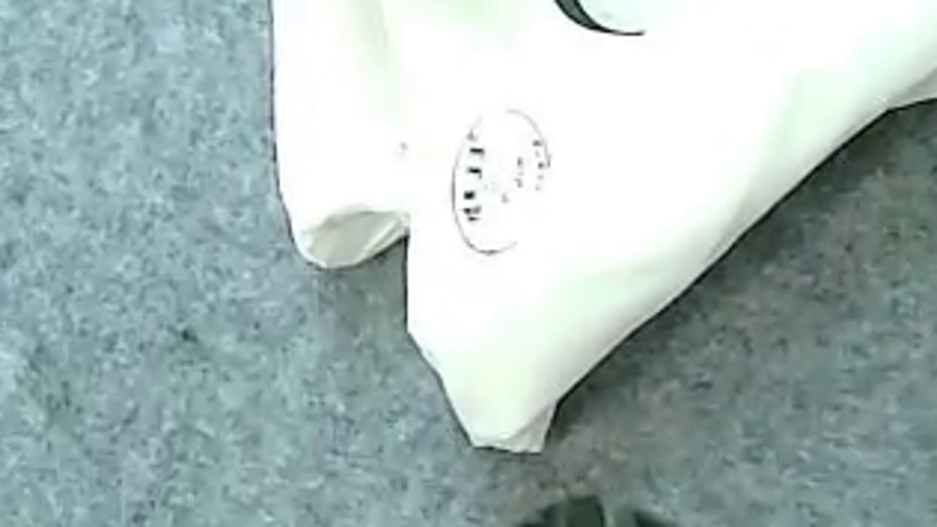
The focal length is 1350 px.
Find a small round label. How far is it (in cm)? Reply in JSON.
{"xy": [501, 162], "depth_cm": 23.7}
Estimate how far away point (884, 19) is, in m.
0.221
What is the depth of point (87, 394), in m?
0.278
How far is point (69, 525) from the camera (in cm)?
27.5
